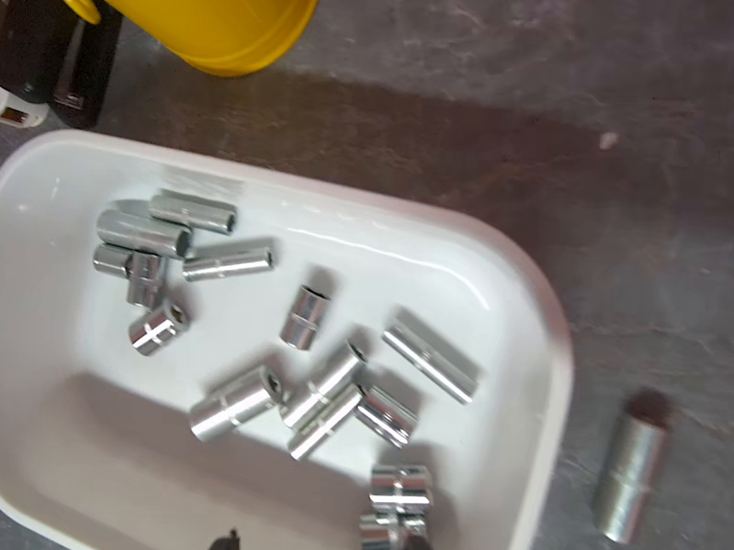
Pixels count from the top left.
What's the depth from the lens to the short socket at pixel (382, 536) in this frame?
21.7 cm
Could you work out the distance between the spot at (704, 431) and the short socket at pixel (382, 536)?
14.2 cm
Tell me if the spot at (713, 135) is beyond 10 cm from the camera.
yes
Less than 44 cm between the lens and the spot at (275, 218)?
yes
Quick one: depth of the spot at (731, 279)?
21.1 cm
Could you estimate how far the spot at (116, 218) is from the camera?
24.2 cm
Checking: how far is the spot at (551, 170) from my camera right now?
22.1 cm
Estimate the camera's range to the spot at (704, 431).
21.3 cm
